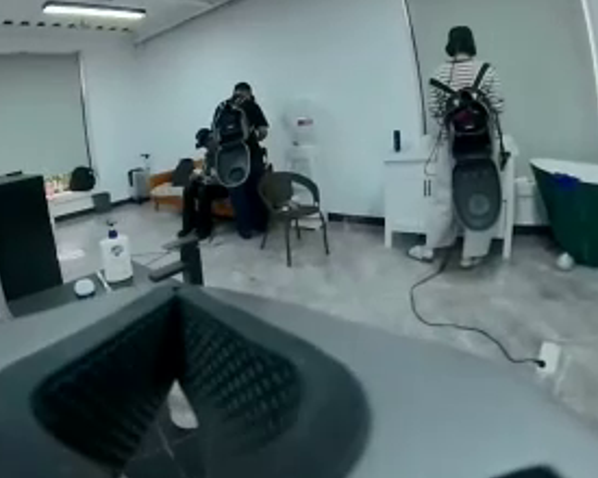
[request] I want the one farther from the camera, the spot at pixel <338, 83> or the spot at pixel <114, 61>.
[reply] The spot at pixel <114, 61> is the more distant one.
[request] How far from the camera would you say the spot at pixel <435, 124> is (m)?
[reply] Its depth is about 2.90 meters.
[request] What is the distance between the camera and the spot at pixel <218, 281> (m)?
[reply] Maybe 2.52 meters.
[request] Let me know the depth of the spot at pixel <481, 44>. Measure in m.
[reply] About 2.47 meters from the camera.
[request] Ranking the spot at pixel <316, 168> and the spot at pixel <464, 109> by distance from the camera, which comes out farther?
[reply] The spot at pixel <316, 168>, I'd say.
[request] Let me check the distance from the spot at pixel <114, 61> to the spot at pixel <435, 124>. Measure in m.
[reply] Straight line: 4.25 meters.
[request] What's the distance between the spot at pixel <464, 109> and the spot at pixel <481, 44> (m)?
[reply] Roughly 1.03 meters.
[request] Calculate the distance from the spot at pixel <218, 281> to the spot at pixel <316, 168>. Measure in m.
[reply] Just about 1.50 meters.
